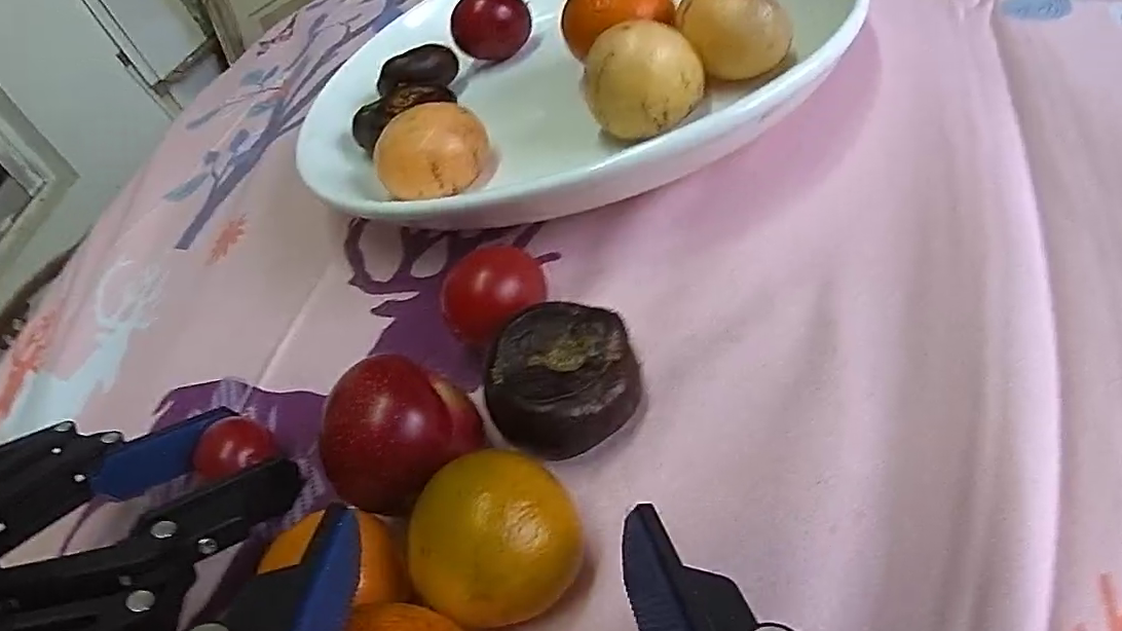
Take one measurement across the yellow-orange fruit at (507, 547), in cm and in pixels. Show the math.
Real size ≈ 3.7 cm
Endpoints: (418, 498), (574, 584)
Size in pixels = √((574 − 418)² + (584 − 498)²) = 178 px
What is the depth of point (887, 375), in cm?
12.8
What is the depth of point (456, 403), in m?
0.15
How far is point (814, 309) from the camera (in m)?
0.15
